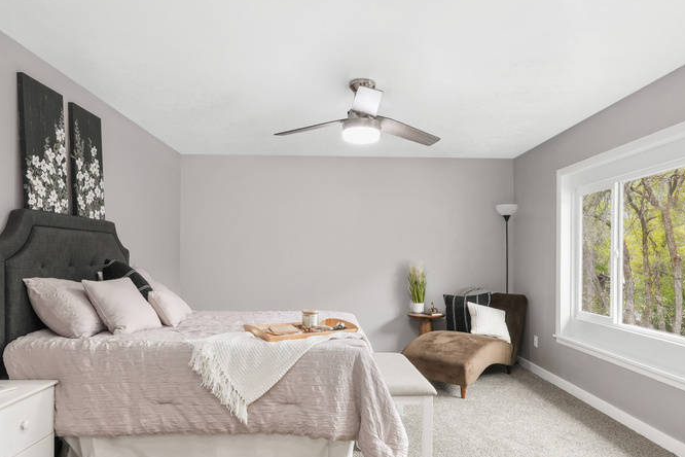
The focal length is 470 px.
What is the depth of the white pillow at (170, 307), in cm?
312.5
